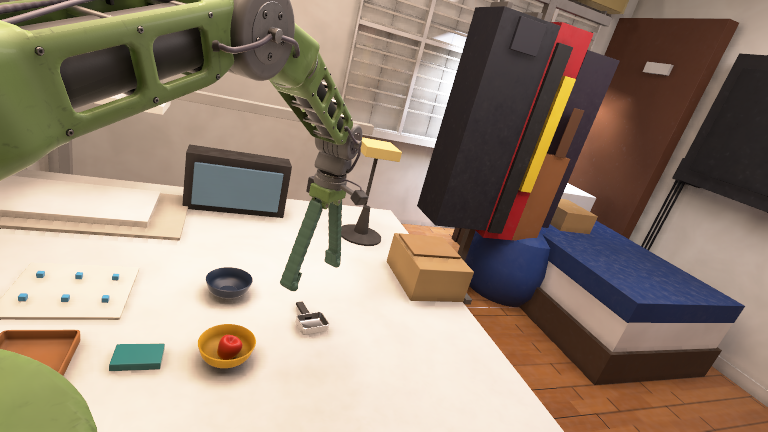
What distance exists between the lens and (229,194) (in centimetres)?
153.4

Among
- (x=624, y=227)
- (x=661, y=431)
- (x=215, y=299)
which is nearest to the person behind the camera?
(x=215, y=299)

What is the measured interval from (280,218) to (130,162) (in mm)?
1984

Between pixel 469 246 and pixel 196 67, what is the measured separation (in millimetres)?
2639

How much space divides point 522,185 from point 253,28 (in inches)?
92.24

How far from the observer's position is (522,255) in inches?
108.05

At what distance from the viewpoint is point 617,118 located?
360.9cm

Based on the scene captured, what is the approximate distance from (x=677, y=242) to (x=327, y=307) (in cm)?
314.2

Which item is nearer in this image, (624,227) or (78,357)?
(78,357)

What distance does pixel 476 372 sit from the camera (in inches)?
42.45

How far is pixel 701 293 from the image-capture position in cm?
254.7

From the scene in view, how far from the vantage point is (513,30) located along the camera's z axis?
2.129 m

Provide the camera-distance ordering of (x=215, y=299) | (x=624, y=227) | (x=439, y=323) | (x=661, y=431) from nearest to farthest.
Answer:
1. (x=215, y=299)
2. (x=439, y=323)
3. (x=661, y=431)
4. (x=624, y=227)

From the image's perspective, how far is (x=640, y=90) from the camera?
3433 mm

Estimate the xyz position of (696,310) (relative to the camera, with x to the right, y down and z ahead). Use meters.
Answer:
(1.810, 0.547, 2.381)

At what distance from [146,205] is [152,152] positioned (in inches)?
73.50

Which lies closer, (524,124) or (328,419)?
(328,419)

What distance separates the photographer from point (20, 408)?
32.8cm

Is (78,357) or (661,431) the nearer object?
(78,357)

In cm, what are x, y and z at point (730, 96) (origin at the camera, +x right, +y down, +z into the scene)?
(235.1, -81.1, 279.0)

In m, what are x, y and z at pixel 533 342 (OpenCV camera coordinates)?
(0.943, 0.798, 2.594)

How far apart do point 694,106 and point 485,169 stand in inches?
76.55

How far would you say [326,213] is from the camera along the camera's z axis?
1815mm
